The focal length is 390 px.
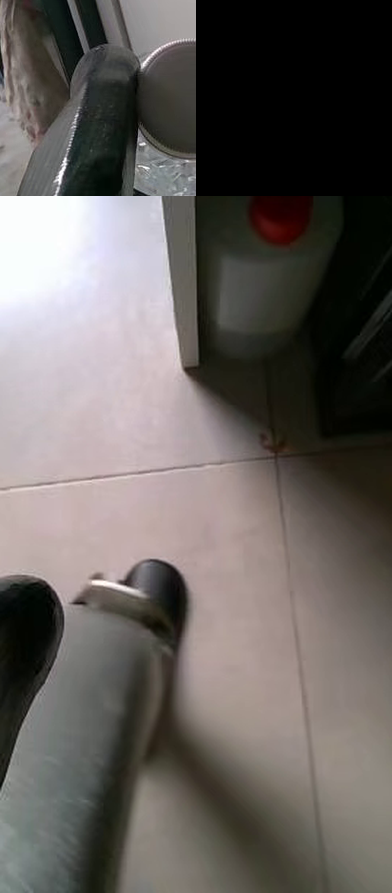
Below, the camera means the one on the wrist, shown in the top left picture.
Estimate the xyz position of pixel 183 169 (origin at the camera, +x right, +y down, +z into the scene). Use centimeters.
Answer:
(2.5, 2.1, 11.5)

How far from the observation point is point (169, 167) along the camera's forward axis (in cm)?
11.5

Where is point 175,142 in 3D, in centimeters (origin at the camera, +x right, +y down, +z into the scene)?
(1.8, 1.0, 8.7)

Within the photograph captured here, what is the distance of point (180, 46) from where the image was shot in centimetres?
9.0

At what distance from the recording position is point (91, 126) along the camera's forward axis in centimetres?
6.7

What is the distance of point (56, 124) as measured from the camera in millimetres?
74

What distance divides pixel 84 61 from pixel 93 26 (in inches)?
27.28

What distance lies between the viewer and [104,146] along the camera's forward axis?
64 millimetres

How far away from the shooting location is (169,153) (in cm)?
8.9

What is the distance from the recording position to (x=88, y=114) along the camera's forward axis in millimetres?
71

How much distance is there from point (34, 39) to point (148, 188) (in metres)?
0.710

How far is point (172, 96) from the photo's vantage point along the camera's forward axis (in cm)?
8.8

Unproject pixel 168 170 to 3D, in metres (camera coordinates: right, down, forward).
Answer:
(0.021, 0.022, 0.116)

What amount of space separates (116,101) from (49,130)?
14 mm

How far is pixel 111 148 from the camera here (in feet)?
0.211

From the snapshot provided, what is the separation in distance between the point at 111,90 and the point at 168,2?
0.499 m

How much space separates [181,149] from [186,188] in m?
0.036

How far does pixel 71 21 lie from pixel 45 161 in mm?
738
